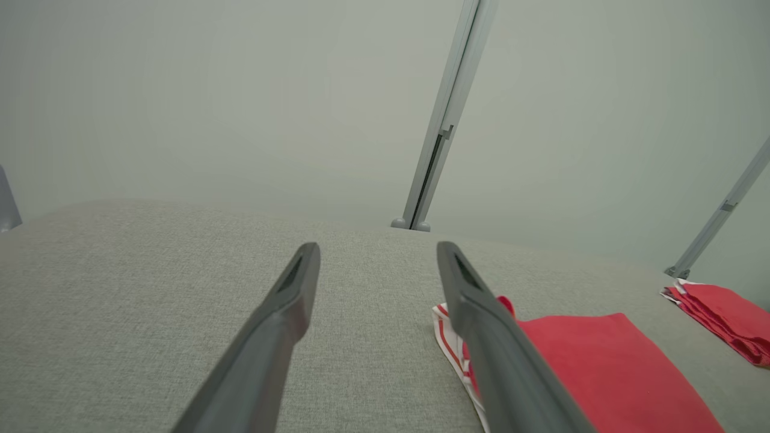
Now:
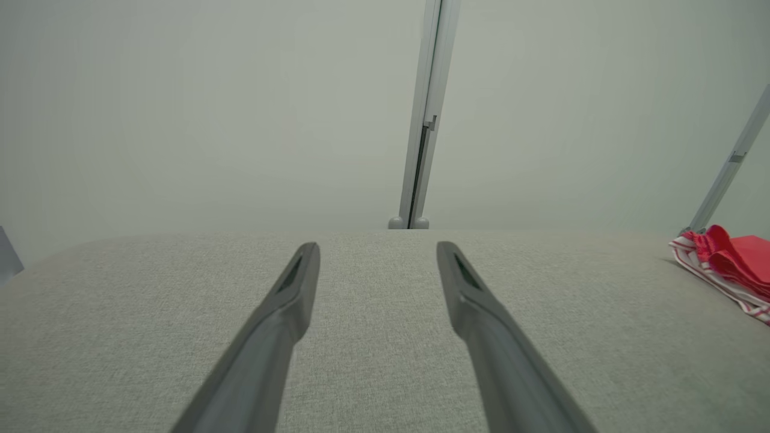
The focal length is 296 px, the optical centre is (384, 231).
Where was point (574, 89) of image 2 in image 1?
[586, 120]
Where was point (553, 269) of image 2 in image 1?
[552, 285]
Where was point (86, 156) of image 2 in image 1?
[102, 114]
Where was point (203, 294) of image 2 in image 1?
[223, 263]
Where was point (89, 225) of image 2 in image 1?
[94, 183]
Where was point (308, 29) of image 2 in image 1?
[343, 24]
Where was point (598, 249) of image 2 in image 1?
[593, 273]
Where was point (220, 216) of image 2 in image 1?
[227, 193]
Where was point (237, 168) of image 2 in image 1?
[252, 148]
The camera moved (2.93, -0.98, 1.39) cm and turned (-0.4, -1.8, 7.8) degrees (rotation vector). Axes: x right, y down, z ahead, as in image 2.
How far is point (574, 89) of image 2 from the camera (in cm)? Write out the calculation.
Match in image 1: (586, 120)
Lens distortion: small
Corrected for the turn = (586, 120) rotated by (0.4, 1.8, -7.8) degrees = (583, 88)
Disparity in x = 583 - 574 = 9 px, too small to triangulate
Estimated depth: about 69.6 cm
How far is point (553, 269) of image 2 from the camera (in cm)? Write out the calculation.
Match in image 1: (552, 285)
Lens distortion: small
Corrected for the turn = (552, 285) rotated by (0.4, 1.8, -7.8) degrees = (570, 260)
Disparity in x = 570 - 553 = 17 px
Pixels from centre = 570 - 384 = 186 px
Depth = (focal length * move right - pixels from centre * move ahead) / disparity = (296 * 2.93 - 186 * 1.39) / 17 = (867.28 - 258.54) / 17 = 608.74 / 17 = 35.8 cm
